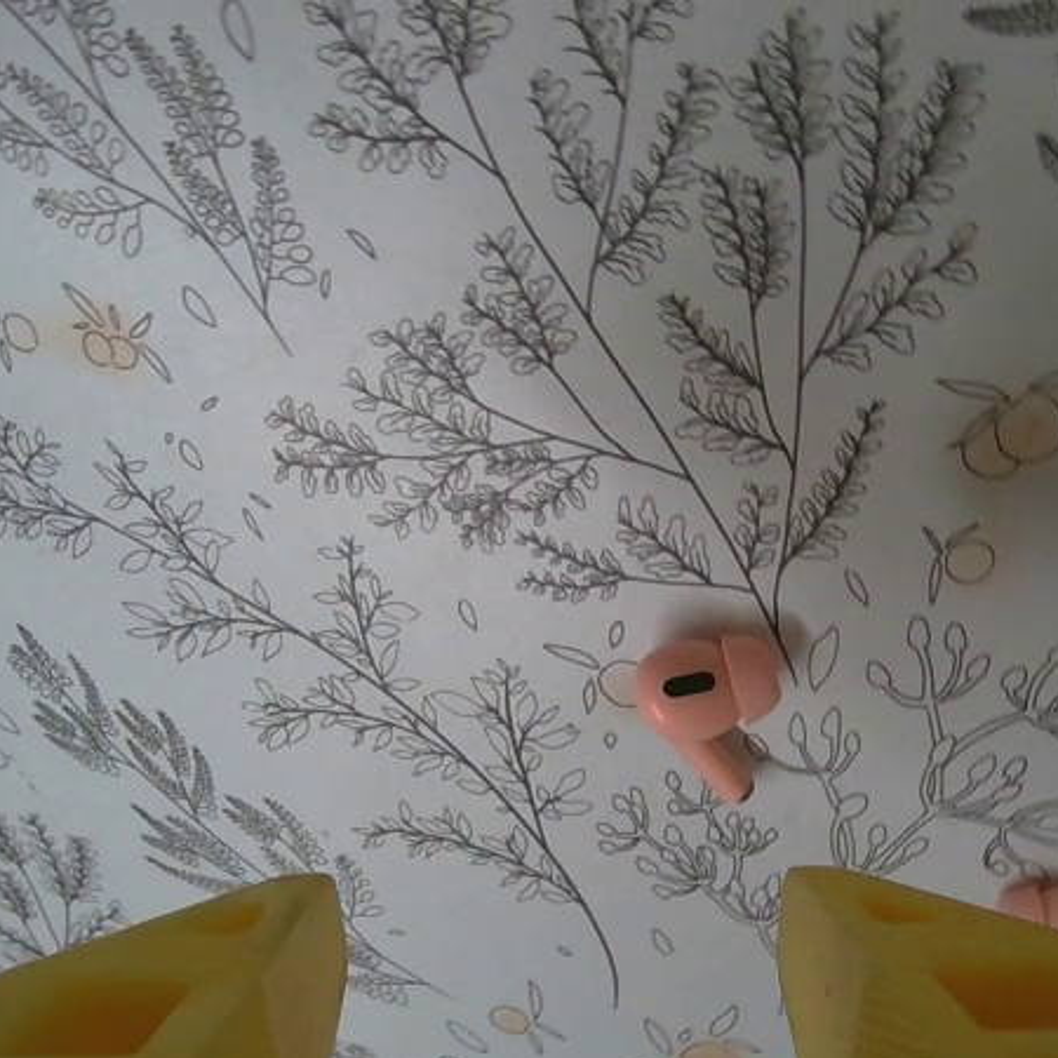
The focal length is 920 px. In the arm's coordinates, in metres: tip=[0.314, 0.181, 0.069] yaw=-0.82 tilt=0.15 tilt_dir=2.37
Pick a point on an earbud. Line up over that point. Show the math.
Earbud: at (701, 687)
Going straight down, the gripper lands at: (610, 631)
Gap right in the picture ≈ 0.014 m
Gap up in the picture ≈ -0.004 m
Picture right, in the arm's axes = (cos(yaw), sin(yaw)) = (cos(-0.82), sin(-0.82)) = (0.682, -0.731)
Picture up, in the arm's axes = (-sin(yaw), cos(yaw)) = (0.731, 0.682)
Move = gap right * picture right + gap up * picture up = 0.014 * (0.682, -0.731) + (-0.004) * (0.731, 0.682) = (0.007, -0.013) m
Goal = tip + move = (0.314, 0.181) + (0.007, -0.013) = (0.321, 0.168) m
Length of the move = sqrt(0.007^2 + (-0.013)^2) = 0.015 m
Lined up to begin with (within 0.02 m)? 0.015 < 0.02, so yes
